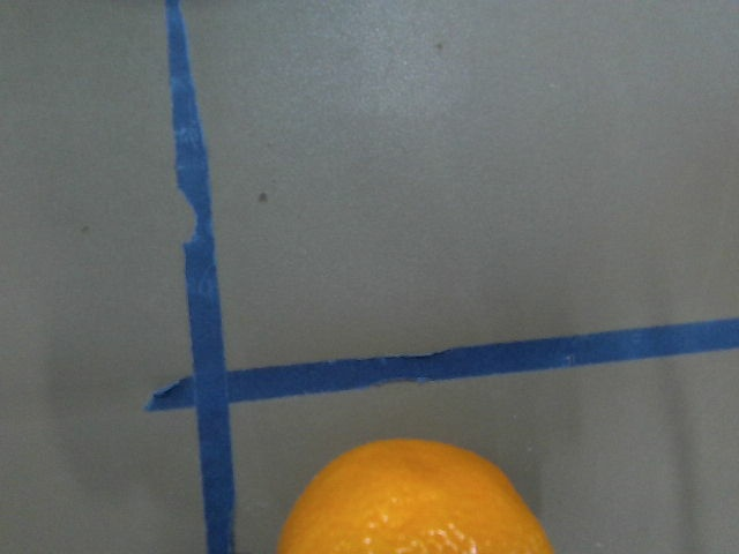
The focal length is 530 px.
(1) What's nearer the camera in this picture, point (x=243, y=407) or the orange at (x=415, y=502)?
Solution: orange at (x=415, y=502)
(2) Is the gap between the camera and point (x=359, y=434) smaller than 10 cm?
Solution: no
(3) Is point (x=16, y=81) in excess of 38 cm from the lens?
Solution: no
